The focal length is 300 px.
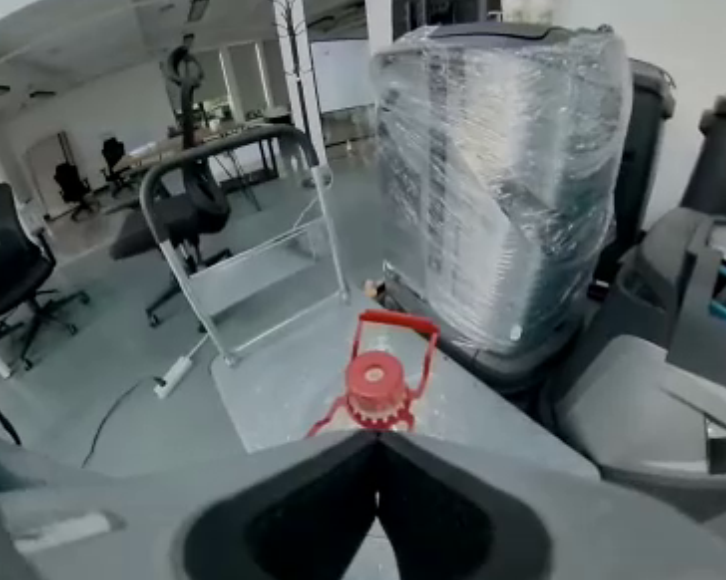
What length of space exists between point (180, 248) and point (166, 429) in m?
0.917

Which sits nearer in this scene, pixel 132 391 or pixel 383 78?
pixel 383 78

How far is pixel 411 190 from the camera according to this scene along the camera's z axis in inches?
32.97

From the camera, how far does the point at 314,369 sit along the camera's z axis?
0.937m

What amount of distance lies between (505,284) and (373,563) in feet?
2.368

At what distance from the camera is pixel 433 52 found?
56.6 centimetres

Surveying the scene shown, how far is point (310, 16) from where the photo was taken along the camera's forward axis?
5.558m

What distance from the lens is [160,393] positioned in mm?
1104

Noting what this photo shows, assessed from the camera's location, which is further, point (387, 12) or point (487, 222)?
point (387, 12)

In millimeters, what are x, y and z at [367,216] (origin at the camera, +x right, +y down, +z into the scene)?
(35, -545, 2181)

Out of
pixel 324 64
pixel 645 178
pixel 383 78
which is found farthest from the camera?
pixel 324 64

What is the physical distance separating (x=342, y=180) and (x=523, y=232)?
2528 mm

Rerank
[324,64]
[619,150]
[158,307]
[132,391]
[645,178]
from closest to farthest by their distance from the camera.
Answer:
[619,150], [645,178], [132,391], [158,307], [324,64]

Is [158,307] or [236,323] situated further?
[158,307]

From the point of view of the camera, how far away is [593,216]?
0.635 metres

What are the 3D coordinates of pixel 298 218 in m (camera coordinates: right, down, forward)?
(-0.508, -0.558, 2.287)

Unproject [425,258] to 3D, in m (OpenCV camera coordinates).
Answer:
(0.190, -0.097, 0.895)

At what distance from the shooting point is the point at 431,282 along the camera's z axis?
919mm

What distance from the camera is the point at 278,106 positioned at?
7537mm

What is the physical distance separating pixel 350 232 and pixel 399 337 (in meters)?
1.174

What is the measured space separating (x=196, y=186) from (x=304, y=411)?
1041mm

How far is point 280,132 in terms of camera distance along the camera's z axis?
788mm

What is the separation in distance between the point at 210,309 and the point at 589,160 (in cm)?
105.0
